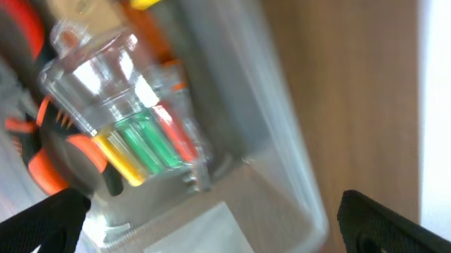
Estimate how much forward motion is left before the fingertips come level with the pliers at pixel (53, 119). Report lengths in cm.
Approx. 10 centimeters.
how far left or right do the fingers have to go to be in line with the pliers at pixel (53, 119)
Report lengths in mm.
114 millimeters to the left.
